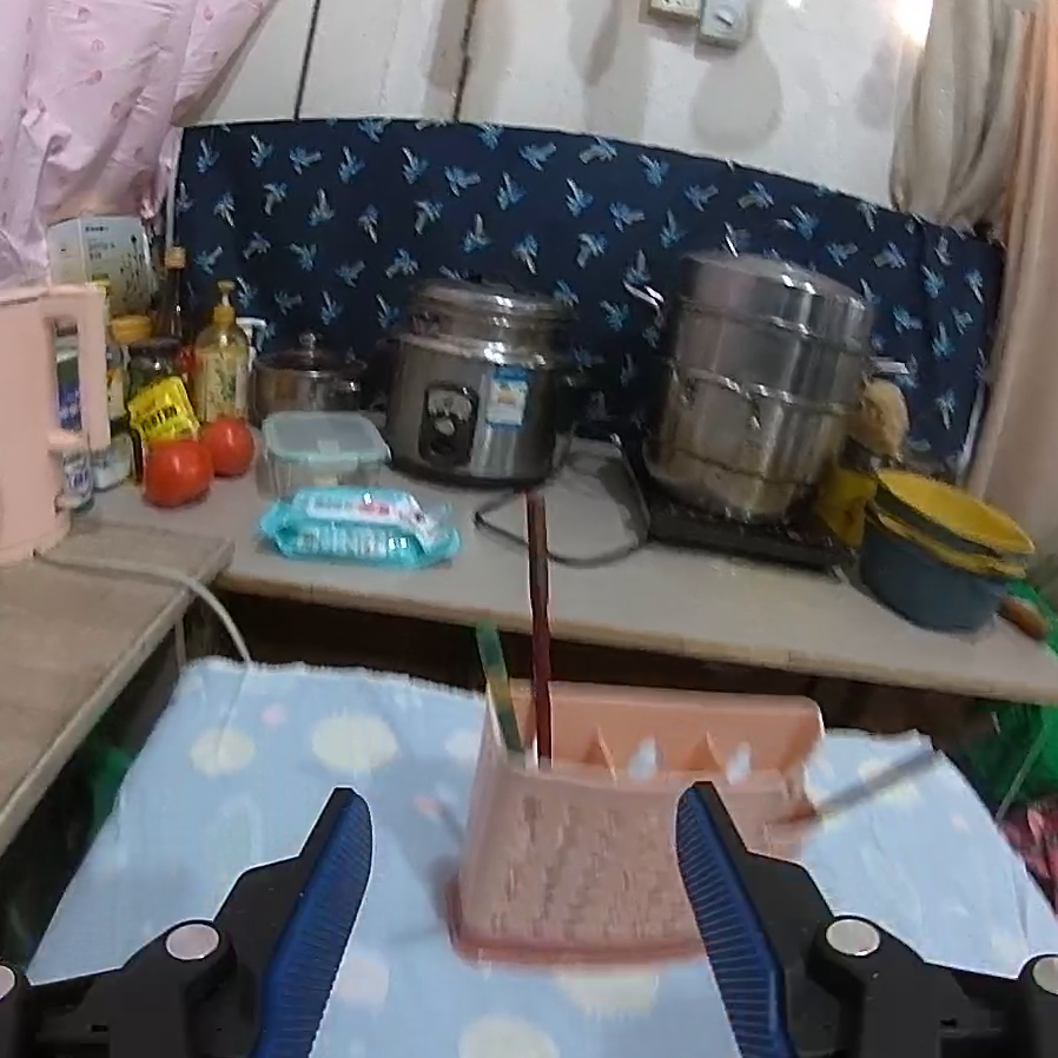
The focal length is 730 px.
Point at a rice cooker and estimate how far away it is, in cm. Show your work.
Location: (477, 384)
Opposite edges: (392, 374), (558, 399)
Apparent size = √((558 - 392)² + (399 - 374)²) = 168 px
Physical size ≈ 22.0 cm
Distance from the camera = focal length · physical size / apparent size = 730 · 22.0 / 168 = 95.6 cm
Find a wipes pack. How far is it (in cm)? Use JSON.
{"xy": [359, 528], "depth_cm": 70.8}
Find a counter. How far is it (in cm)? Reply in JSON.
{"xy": [636, 600], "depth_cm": 74.2}
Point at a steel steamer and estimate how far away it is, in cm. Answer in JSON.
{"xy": [764, 375], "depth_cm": 78.8}
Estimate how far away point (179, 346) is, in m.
0.908
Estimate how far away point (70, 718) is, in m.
0.401
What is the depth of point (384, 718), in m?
0.530
